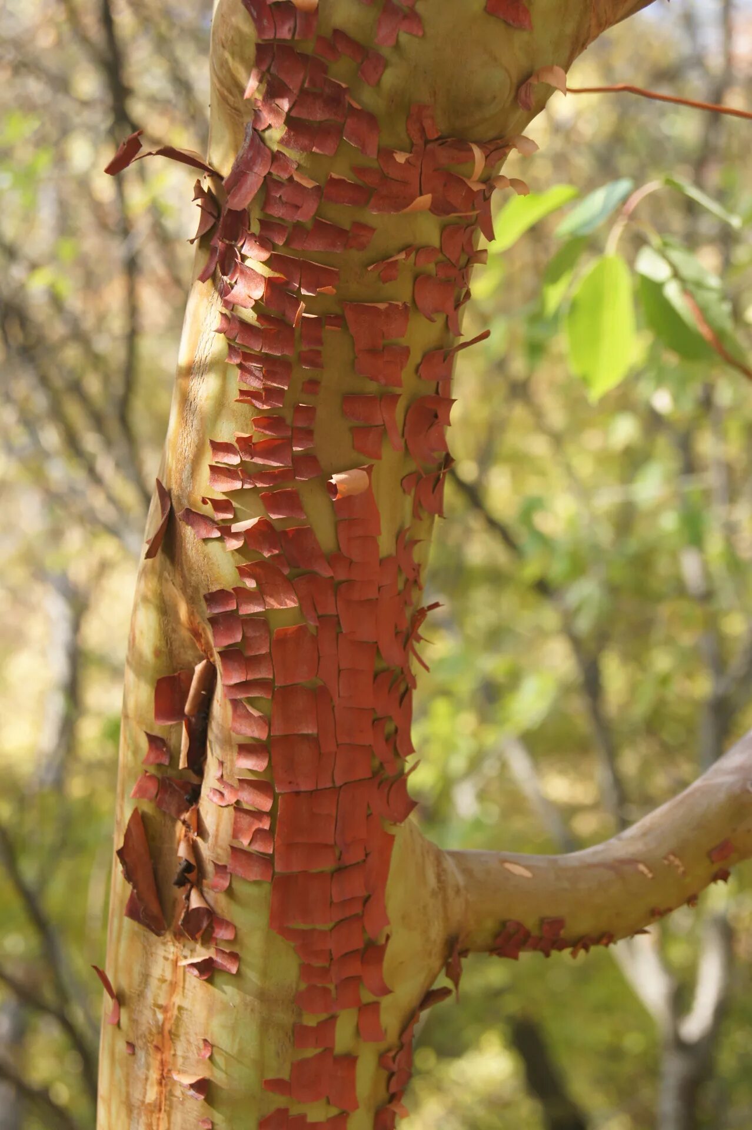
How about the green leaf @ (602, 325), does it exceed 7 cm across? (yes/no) no
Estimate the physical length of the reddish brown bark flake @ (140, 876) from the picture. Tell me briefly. Looks like 4.6 cm.
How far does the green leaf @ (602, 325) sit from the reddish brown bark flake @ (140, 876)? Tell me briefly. I get 39.1 cm.
